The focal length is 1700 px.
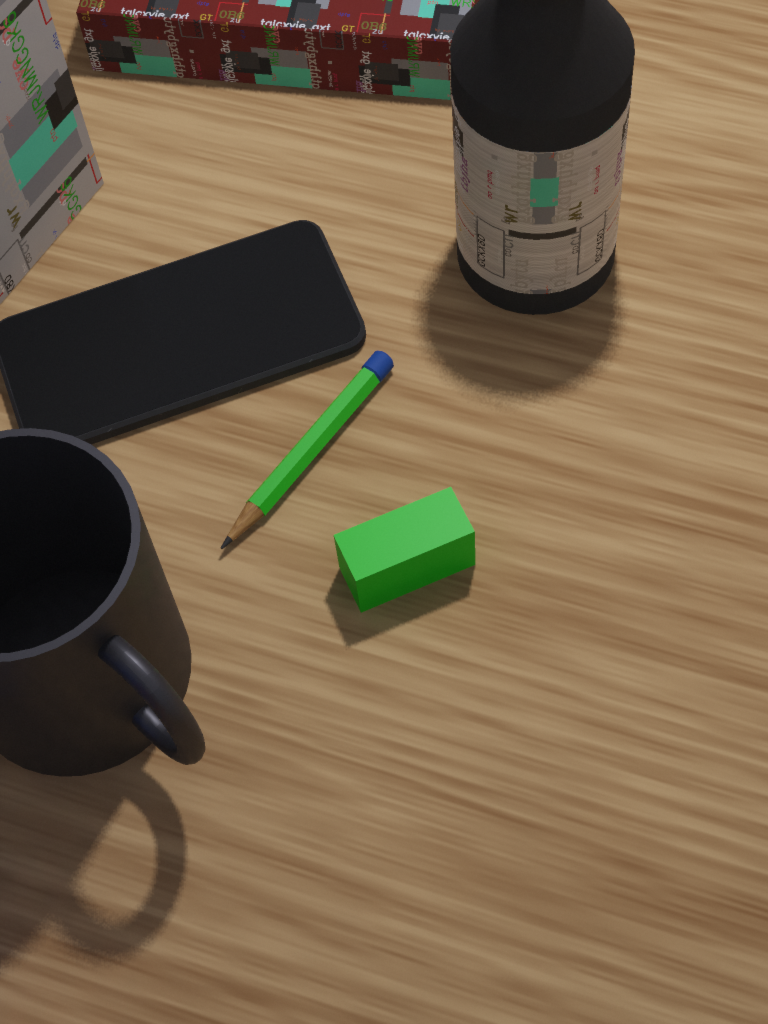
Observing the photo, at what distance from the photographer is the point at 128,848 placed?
0.622 meters

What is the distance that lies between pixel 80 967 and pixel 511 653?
0.642ft

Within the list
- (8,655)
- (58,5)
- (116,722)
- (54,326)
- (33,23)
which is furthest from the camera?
(58,5)

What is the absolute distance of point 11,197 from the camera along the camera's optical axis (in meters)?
0.714

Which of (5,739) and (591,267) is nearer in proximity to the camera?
(5,739)

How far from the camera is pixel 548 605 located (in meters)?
0.659

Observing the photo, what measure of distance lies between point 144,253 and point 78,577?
0.533ft

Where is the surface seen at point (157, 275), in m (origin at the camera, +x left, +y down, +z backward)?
(0.098, -0.103, -0.736)

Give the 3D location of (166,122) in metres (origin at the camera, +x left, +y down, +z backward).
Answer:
(0.101, -0.181, -0.788)

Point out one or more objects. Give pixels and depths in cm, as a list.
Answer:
- mug (60,587): 67.1 cm
- phone (180,335): 72.0 cm

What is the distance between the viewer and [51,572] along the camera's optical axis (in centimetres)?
67.1

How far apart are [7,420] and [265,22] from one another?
0.215m

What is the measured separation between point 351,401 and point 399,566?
0.089 meters

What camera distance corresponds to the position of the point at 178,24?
2.523ft

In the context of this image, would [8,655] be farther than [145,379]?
No

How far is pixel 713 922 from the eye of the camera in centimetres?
59.7

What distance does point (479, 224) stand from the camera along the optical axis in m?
0.687

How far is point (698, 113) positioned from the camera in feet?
2.534
